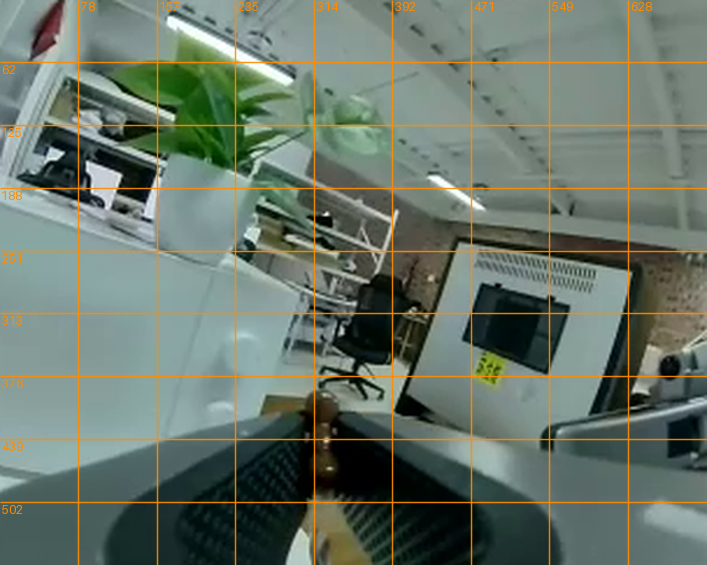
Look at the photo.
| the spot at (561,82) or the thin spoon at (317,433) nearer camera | thin spoon at (317,433) |
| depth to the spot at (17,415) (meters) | 0.2 |
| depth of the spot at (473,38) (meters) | 2.2 |
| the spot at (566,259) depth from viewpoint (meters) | 0.6 |
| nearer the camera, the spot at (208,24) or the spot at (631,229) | spot at (208,24) |
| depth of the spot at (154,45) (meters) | 2.7 |
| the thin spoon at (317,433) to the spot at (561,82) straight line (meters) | 3.2 |
